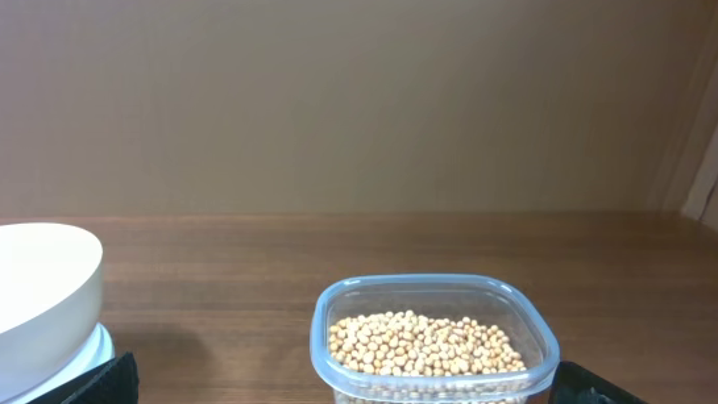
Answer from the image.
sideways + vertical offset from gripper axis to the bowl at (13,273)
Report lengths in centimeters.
Move 28.0 cm to the left and 11.4 cm down.
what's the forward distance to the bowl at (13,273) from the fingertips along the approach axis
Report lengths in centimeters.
23.3 cm forward.
